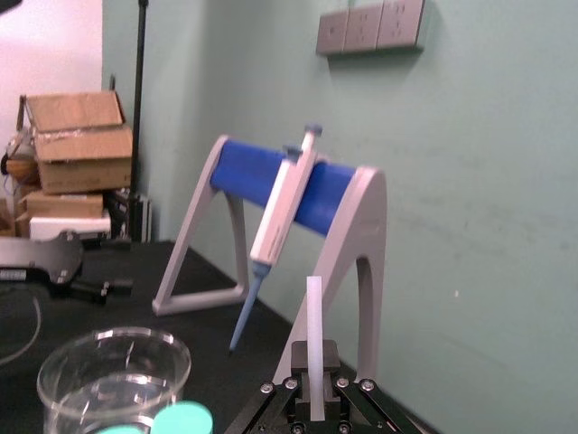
In camera coordinates, the surface at <51, 58> has a depth of 85.6in.
The estimated depth of the surface at <503, 308> from the camera is 23.4in.
Taking depth into account, the surface at <444, 166> and the surface at <15, 106> are 99.5in apart.
In camera coordinates, the surface at <363, 41> has a depth of 28.9in.
